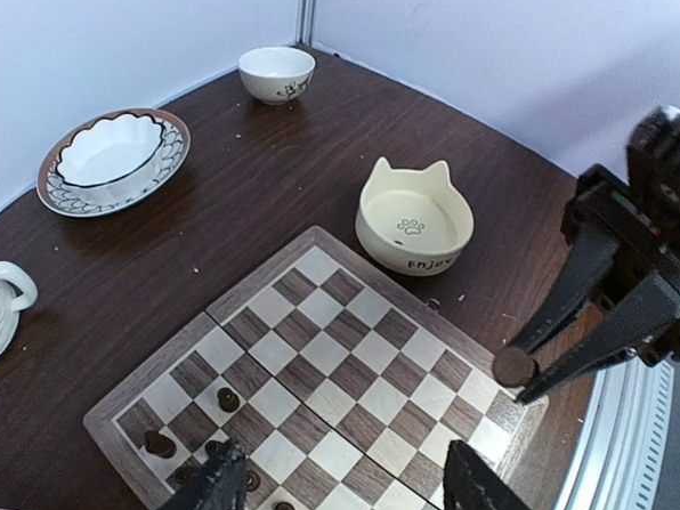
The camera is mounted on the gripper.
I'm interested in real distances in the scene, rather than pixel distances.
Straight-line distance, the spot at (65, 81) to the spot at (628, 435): 81 centimeters.
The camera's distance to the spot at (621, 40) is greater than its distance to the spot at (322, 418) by 15 centimeters.
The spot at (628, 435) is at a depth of 30 centimeters.
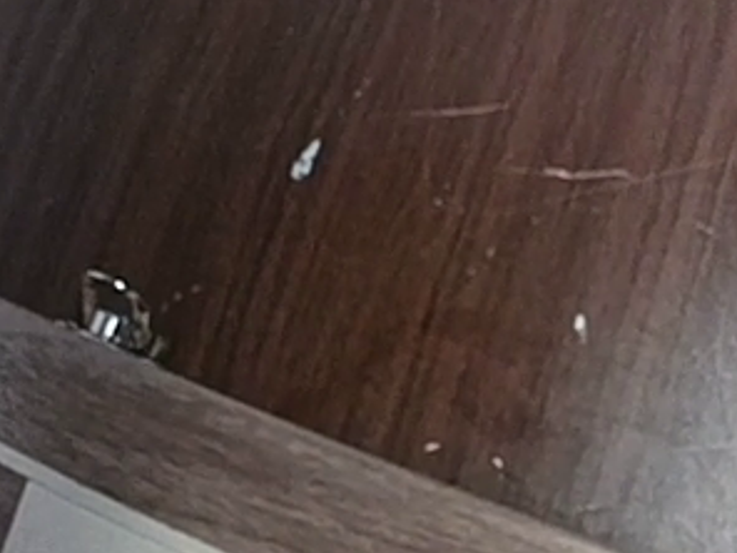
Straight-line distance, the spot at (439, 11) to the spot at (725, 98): 7 centimeters.
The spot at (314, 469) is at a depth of 13 centimeters.
